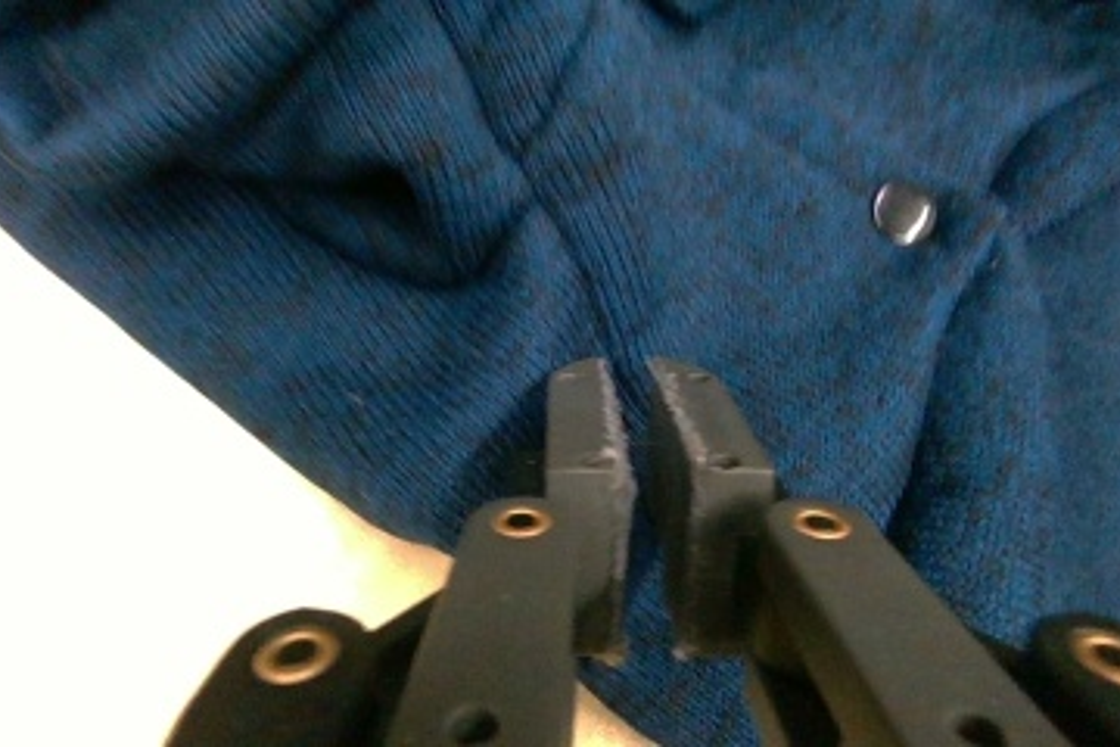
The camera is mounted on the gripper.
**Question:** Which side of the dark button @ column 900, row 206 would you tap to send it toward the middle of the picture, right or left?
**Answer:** right

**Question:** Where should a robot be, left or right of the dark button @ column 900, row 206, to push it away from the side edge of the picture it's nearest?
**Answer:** right

